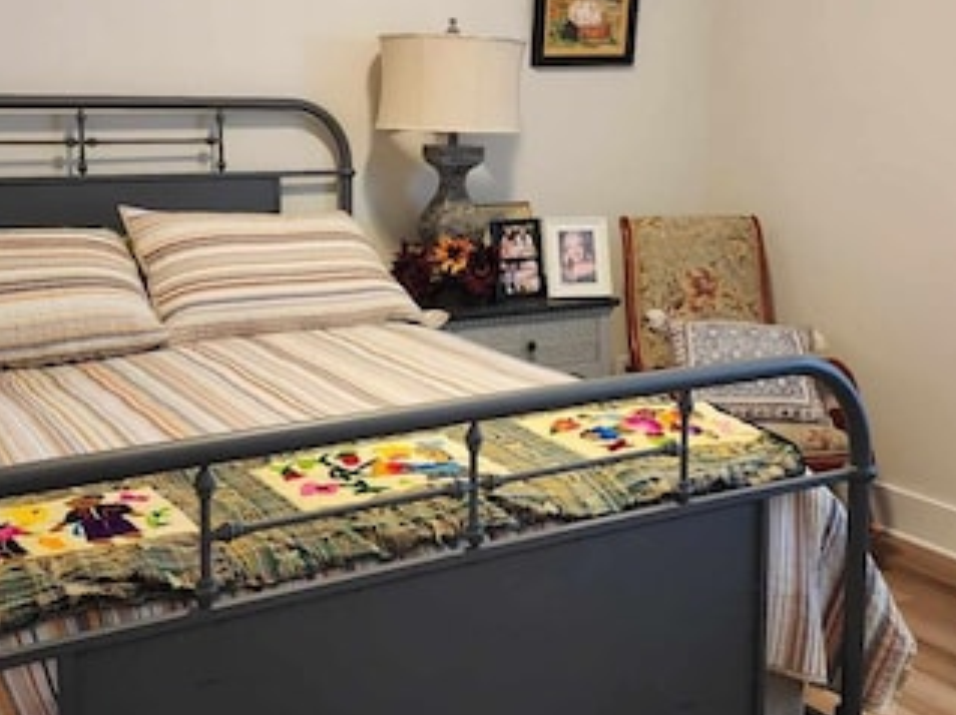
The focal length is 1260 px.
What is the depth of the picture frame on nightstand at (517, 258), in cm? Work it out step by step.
Opposite edges: (514, 217), (520, 299)
Physical size ≈ 24.7 cm
Apparent size = √((520 − 514)² + (299 − 217)²) = 82 px
Depth = focal length × physical size / apparent size = 1260 × 24.7 / 82 = 379.5 cm
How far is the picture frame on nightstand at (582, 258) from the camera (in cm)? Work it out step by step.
Opposite edges: (578, 219), (578, 298)
Physical size ≈ 25.1 cm
Apparent size = 298 − 219 = 79 px
Depth = focal length × physical size / apparent size = 1260 × 25.1 / 79 = 400.3 cm
